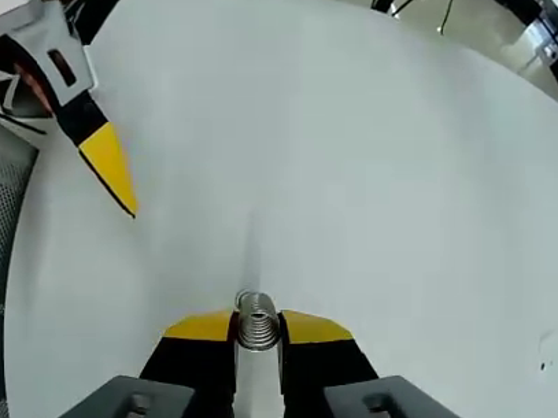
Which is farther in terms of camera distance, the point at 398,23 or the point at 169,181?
the point at 398,23

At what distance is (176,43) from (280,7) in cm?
15.0

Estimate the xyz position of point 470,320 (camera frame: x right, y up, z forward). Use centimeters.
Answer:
(19.3, -11.0, 22.6)

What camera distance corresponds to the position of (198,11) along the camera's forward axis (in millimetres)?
283

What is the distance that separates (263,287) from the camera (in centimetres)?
19.9

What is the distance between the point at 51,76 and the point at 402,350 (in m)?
0.299

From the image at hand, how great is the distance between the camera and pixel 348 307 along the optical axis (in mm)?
207

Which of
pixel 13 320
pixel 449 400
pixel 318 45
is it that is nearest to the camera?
pixel 13 320

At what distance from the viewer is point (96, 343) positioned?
0.157m

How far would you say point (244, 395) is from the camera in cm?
16.9

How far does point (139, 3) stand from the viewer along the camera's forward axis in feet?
0.896

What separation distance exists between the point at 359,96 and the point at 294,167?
0.120 metres

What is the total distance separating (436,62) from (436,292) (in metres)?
0.315

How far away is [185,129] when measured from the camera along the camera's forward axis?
0.227 meters

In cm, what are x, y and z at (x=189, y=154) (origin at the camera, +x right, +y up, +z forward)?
(-7.0, 4.4, 22.0)

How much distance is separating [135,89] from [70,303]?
0.643 feet

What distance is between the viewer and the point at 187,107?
235 millimetres

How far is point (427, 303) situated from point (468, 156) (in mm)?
185

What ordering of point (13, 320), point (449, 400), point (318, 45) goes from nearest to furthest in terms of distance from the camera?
1. point (13, 320)
2. point (449, 400)
3. point (318, 45)

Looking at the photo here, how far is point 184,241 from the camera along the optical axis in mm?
196

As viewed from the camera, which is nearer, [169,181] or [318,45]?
[169,181]

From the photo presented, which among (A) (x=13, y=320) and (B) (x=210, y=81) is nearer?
(A) (x=13, y=320)

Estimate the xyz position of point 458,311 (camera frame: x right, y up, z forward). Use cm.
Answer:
(17.3, -9.8, 22.6)
